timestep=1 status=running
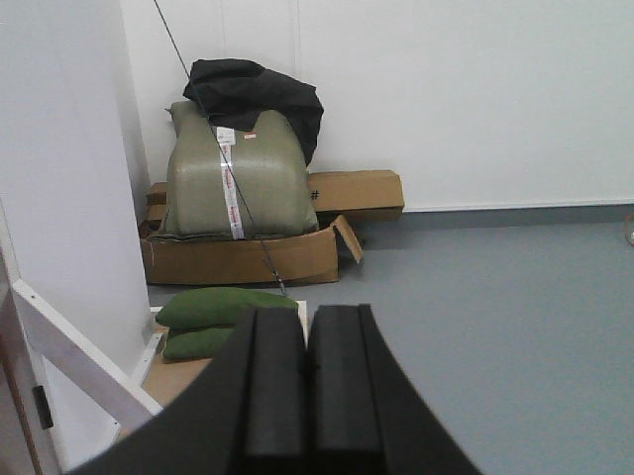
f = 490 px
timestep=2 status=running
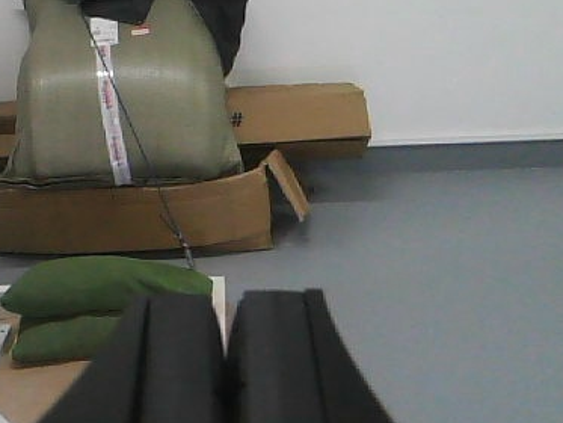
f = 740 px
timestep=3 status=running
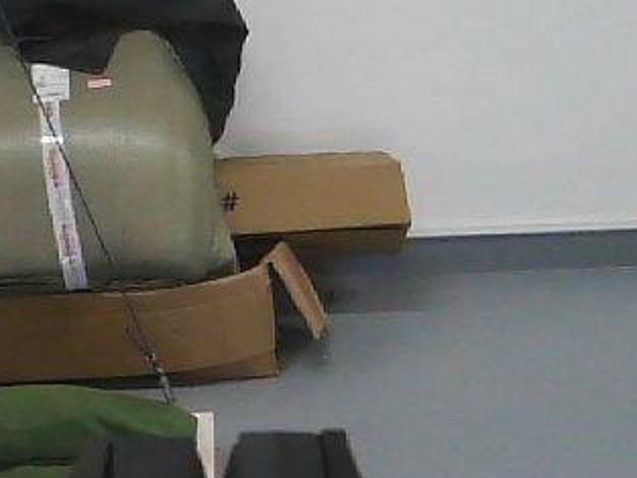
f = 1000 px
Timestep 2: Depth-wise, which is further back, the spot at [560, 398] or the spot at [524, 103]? The spot at [524, 103].
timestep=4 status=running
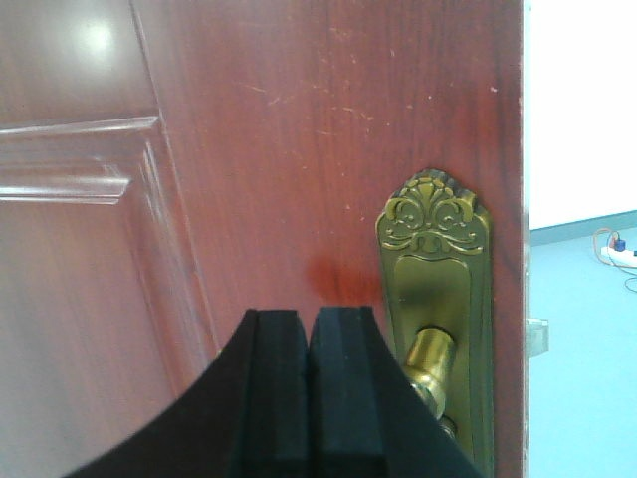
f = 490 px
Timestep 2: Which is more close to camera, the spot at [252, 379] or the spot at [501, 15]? The spot at [252, 379].
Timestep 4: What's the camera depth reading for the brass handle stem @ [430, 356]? 23 centimetres.
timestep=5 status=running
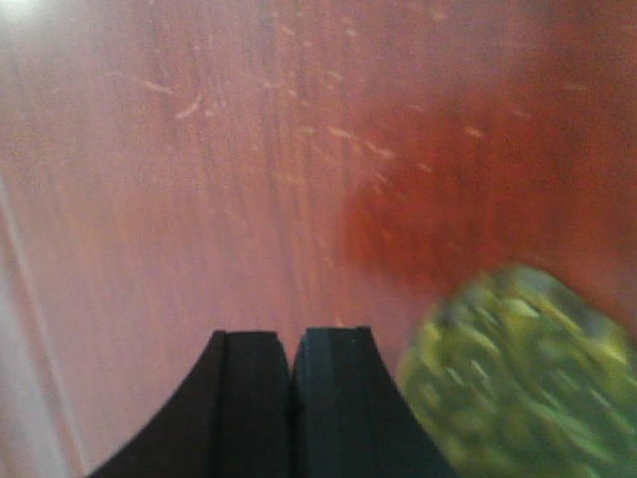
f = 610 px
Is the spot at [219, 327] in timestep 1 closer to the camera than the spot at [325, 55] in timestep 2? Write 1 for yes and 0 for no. 1
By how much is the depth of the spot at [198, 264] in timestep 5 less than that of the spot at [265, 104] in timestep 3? 233 centimetres.
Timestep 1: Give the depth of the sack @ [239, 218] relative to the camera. 191 centimetres.
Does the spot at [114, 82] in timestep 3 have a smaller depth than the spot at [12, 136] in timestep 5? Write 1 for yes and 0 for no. 0
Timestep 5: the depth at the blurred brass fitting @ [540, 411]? 13 centimetres.
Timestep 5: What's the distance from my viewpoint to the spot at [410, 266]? 15 centimetres.
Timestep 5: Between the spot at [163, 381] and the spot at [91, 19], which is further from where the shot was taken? The spot at [163, 381].
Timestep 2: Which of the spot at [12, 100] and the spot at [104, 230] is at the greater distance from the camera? The spot at [12, 100].
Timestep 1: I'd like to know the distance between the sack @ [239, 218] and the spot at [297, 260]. 30 centimetres.
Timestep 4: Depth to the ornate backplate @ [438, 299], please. 23 centimetres.
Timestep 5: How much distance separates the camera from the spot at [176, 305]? 18 centimetres.
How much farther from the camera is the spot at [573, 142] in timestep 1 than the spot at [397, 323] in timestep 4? 220 centimetres.
